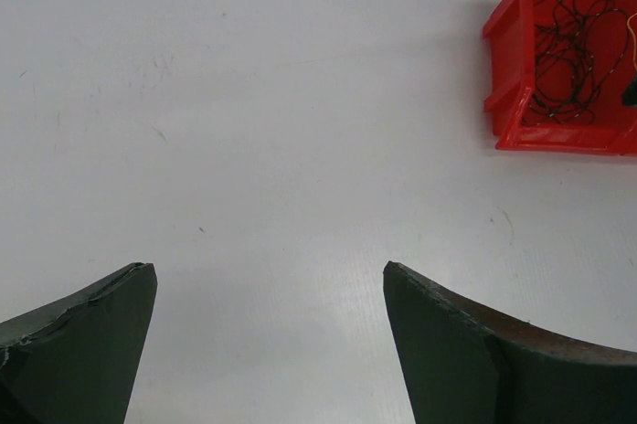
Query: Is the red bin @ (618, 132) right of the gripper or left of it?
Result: right
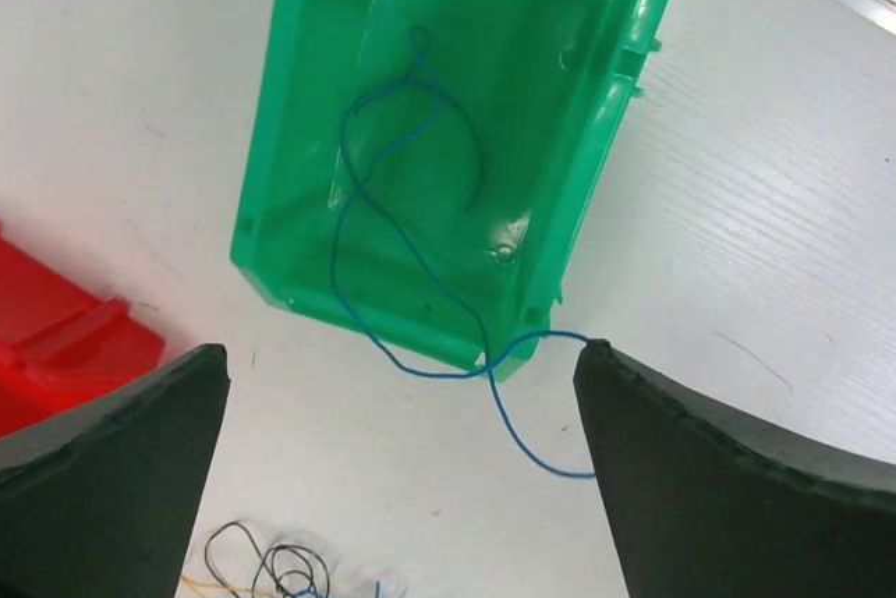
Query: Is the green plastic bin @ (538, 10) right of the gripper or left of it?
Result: right
